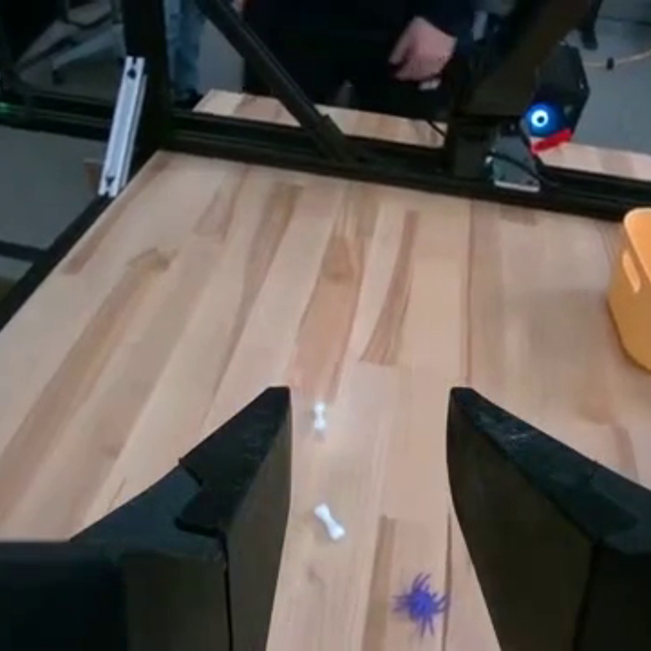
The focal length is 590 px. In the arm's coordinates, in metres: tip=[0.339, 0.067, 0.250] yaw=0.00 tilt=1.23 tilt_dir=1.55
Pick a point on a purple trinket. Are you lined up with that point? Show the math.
Purple trinket: pixel (422, 601)
Going straight down, the gripper lands: below the picture
Error right in the picture ≈ 0.057 m
Error up in the picture ≈ 0.082 m
Picture right, in the arm's axes = (cos(yaw), sin(yaw)) = (cos(0.00), sin(0.00)) = (1.000, 0.000)
Picture up, in the arm's axes = (-sin(yaw), cos(yaw)) = (0.000, 1.000)
Move = error right · picture right + error up · picture up = 0.057 · (1.000, 0.000) + 0.082 · (0.000, 1.000) = (0.057, 0.082) m
New position = tip + move = (0.339, 0.067) + (0.057, 0.082) = (0.396, 0.149) m
Distance to move = √(0.057² + 0.082²) = 0.100 m
Lined up (within 0.02 m)? 0.100 ≥ 0.02, so no
